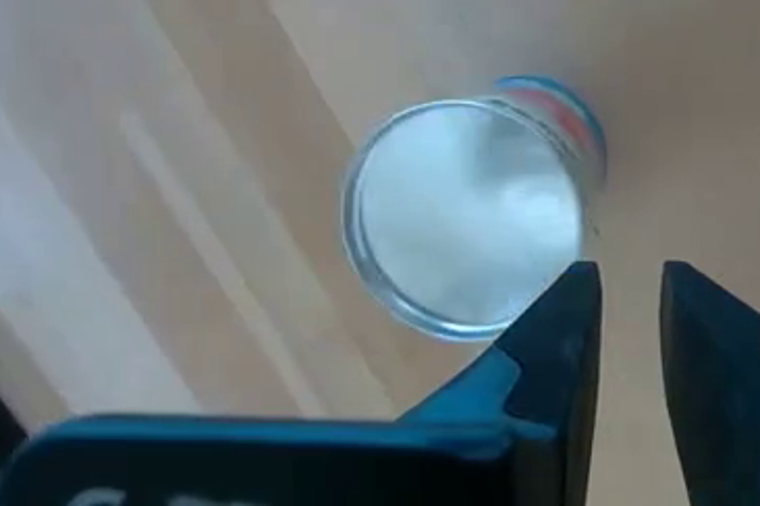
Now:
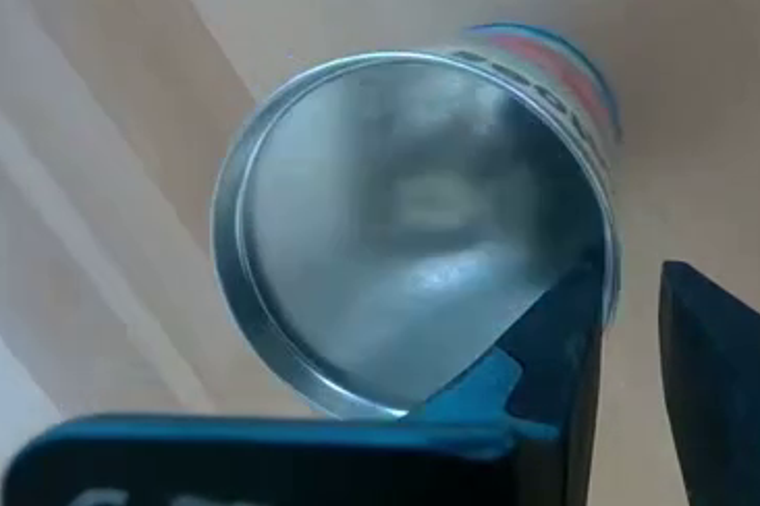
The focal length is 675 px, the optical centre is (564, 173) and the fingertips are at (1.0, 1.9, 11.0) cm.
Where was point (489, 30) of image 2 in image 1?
[512, 82]
